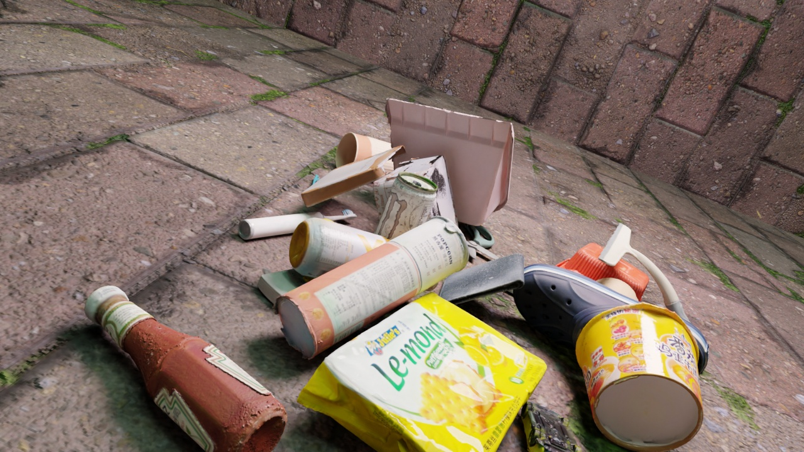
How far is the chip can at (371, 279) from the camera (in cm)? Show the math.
Edges: (284, 335), (460, 231)
Real size parallel to the image plane ~ 21.8 cm
Size in the image = sqrt((460 - 284)**2 + (335 - 231)**2) = 204 px
Focal length ~ 580 px
Distance from the camera = focal length * real size / size in the image = 580 * 21.8 / 204 = 62.0 cm
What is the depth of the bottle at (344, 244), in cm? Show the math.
Edges: (296, 272), (376, 234)
Real size parallel to the image plane ~ 10.6 cm
Size in the image = sqrt((376 - 296)**2 + (272 - 234)**2) = 89 px
Distance from the camera = focal length * real size / size in the image = 580 * 10.6 / 89 = 69.1 cm
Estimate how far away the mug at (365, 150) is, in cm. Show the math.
Edges: (335, 157), (393, 165)
Real size parallel to the image plane ~ 11.8 cm
Size in the image = sqrt((393 - 335)**2 + (165 - 157)**2) = 59 px
Distance from the camera = focal length * real size / size in the image = 580 * 11.8 / 59 = 116.0 cm
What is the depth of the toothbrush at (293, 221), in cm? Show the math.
Edges: (238, 231), (356, 214)
Real size parallel to the image plane ~ 17.1 cm
Size in the image = sqrt((356 - 238)**2 + (231 - 214)**2) = 119 px
Distance from the camera = focal length * real size / size in the image = 580 * 17.1 / 119 = 83.3 cm
